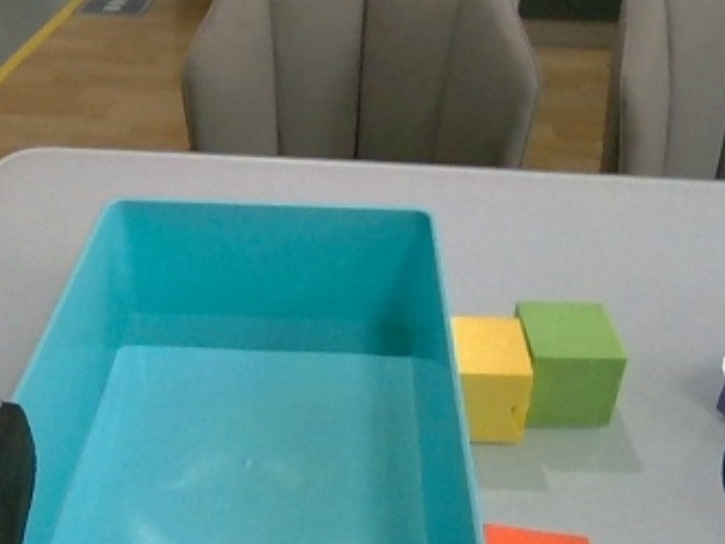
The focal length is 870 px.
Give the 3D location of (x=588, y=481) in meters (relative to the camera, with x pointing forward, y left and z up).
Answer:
(0.562, -0.141, -0.132)

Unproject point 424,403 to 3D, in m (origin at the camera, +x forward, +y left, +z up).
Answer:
(0.573, -0.039, -0.085)

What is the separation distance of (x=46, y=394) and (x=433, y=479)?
0.742 ft

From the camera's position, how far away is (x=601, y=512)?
54.0 cm

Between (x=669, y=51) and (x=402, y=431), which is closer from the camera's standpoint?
(x=402, y=431)

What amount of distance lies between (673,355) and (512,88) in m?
0.407

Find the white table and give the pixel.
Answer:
(686, 269)

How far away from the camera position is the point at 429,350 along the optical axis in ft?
1.874

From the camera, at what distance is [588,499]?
1.802 ft

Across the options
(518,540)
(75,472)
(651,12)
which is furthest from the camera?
(651,12)

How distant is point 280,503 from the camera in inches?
20.76

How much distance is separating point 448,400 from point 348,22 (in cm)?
61.3

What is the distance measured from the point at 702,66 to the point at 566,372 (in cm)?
58.8

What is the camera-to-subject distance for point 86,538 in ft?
1.623

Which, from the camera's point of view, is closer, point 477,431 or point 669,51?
point 477,431

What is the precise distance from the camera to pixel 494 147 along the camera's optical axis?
1000mm

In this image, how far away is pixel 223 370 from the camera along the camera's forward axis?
0.629 meters

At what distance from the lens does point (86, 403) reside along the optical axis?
0.557 metres
